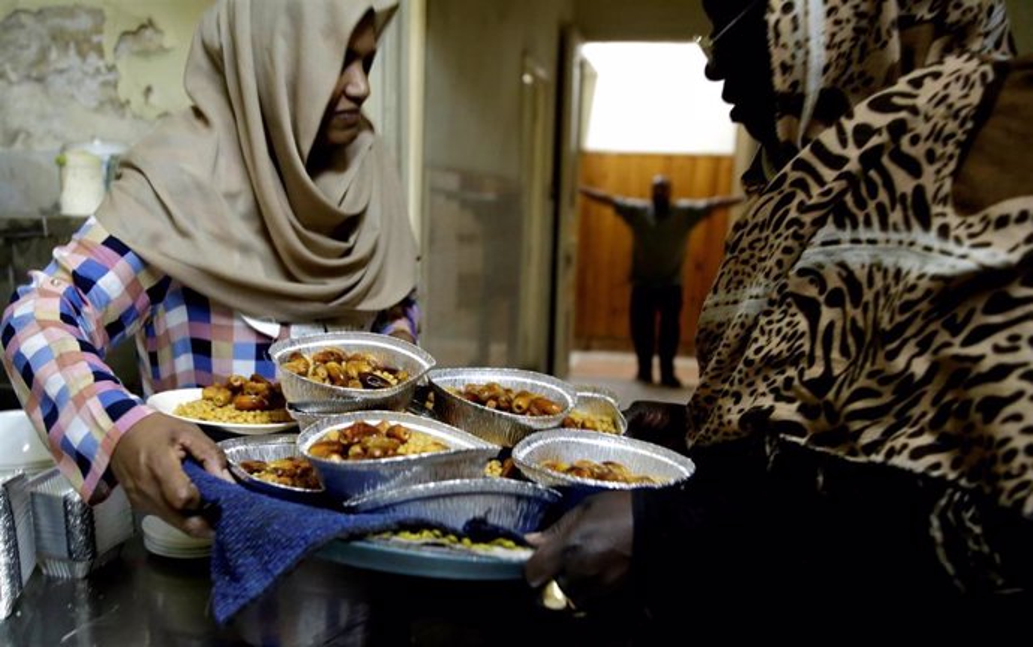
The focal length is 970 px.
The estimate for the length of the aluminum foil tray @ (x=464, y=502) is 22.1cm.
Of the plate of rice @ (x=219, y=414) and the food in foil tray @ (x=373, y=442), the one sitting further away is the plate of rice.
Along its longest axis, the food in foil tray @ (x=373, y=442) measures 15.7cm.
